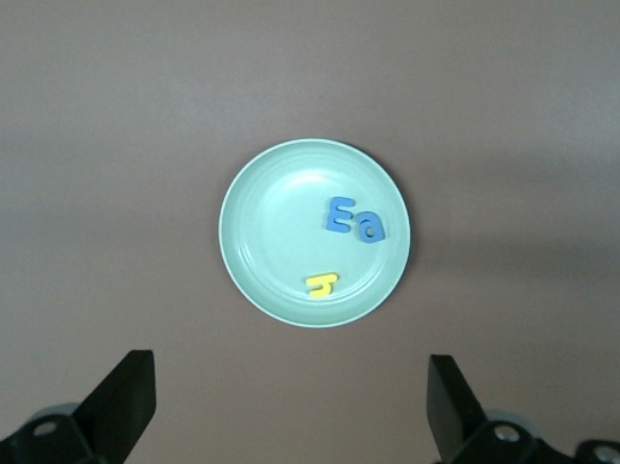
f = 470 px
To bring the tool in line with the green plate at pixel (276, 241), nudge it left.
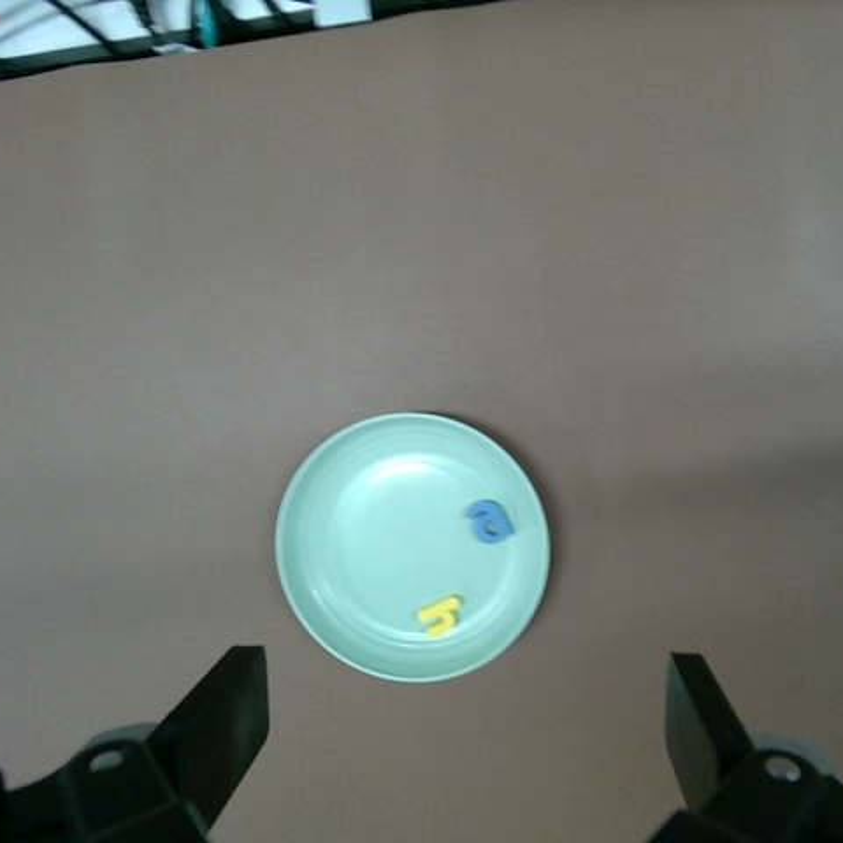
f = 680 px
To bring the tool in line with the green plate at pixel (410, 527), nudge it left.
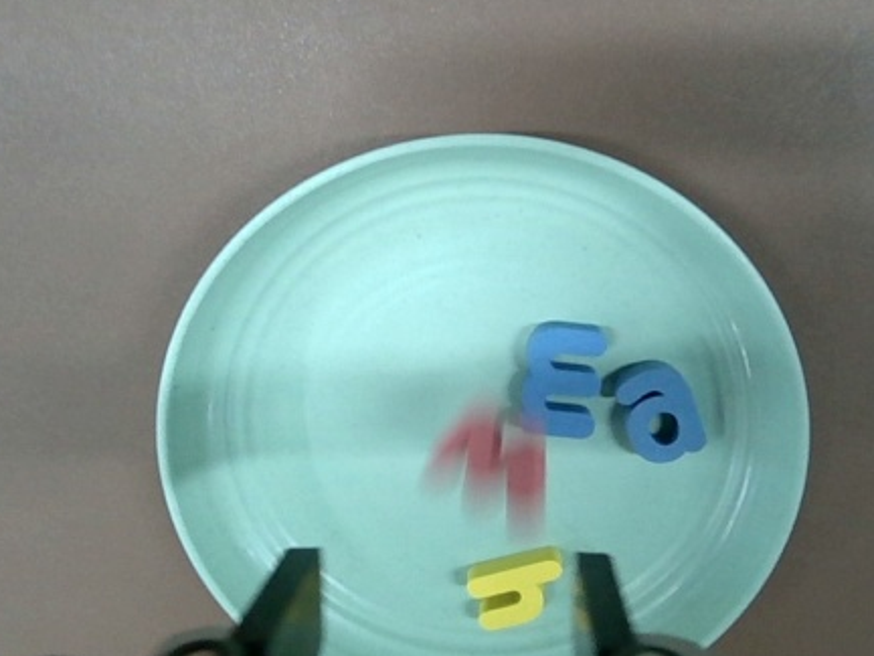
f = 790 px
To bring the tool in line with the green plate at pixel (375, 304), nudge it left.
